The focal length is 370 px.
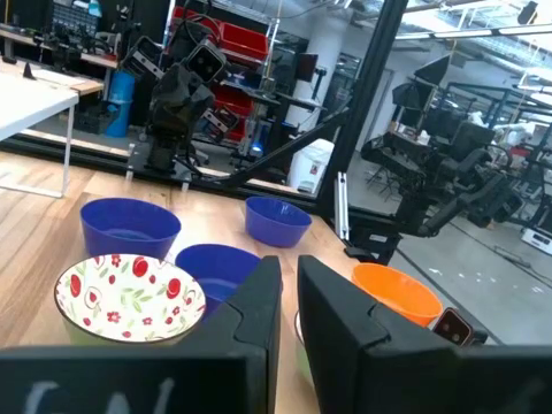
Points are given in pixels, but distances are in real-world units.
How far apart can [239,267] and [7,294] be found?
0.24 meters

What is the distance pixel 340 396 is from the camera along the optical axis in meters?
0.07

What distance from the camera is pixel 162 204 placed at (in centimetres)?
63.4

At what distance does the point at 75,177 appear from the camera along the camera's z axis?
62.1 cm

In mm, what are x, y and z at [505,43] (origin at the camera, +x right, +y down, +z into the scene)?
(2440, -1749, 4081)

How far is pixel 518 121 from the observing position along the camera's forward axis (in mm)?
4102

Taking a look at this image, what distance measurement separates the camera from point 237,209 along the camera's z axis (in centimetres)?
71.7

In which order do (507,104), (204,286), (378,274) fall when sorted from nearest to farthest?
(204,286) → (378,274) → (507,104)

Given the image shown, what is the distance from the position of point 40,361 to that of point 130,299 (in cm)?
34.2

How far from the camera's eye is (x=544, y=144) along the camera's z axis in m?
3.98

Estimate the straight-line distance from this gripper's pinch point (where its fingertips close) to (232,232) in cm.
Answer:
50.7

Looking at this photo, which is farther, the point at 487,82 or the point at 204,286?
the point at 487,82

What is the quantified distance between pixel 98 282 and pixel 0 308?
3.30 inches

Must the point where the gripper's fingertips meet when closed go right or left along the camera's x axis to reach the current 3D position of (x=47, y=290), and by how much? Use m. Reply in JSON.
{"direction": "left", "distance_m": 0.228}

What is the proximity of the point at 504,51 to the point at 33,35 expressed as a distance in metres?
4.72

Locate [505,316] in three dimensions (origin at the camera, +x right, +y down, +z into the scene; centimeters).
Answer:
(152.9, 73.5, 254.2)

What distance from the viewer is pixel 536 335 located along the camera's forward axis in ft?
7.96

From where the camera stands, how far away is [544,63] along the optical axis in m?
4.00

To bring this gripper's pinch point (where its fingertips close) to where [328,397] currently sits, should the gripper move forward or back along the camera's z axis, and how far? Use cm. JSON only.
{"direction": "back", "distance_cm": 3.1}

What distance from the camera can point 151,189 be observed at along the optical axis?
682 mm

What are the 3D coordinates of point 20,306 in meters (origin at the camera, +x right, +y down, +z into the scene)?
(-0.229, 0.089, 0.318)

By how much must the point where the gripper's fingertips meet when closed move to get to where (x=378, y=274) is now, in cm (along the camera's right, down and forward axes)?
(12.9, 6.8, 38.3)

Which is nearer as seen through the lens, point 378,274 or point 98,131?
point 378,274

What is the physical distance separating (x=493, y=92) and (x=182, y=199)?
4463 mm

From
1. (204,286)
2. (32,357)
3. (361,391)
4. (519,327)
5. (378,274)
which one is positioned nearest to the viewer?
(32,357)

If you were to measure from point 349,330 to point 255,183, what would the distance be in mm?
801
